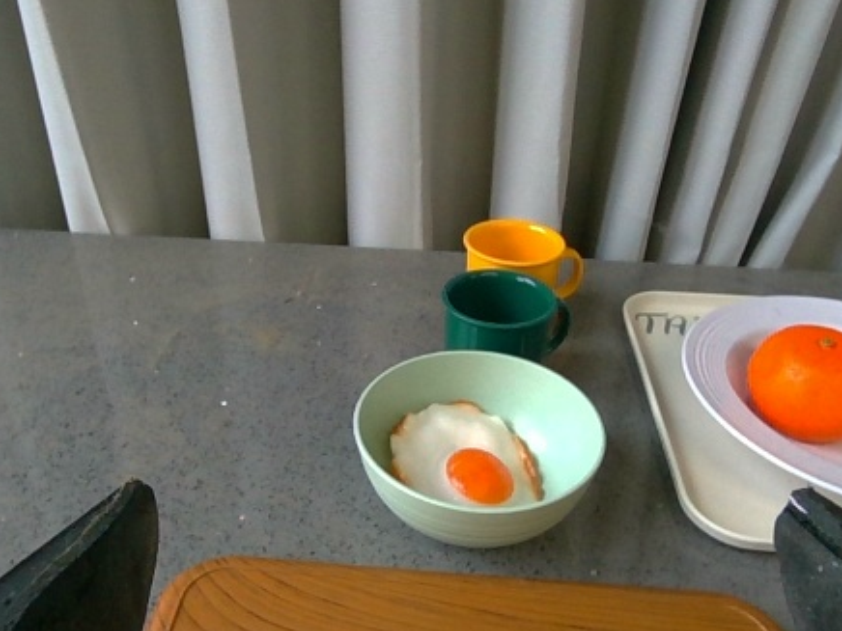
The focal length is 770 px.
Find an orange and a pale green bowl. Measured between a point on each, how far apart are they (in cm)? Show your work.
Orange: at (813, 375), depth ≈ 44.3 cm
Pale green bowl: at (557, 421), depth ≈ 43.2 cm
Gap across the image ≈ 15.4 cm
Depth gap = 44.3 − 43.2 = 1.1 cm
Total distance = √(gap across the image² + depth gap²) = √(15.4² + 1.1²) = 15.4 cm
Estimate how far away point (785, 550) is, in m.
0.098
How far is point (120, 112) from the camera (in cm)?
66.6
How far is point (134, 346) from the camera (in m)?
0.564
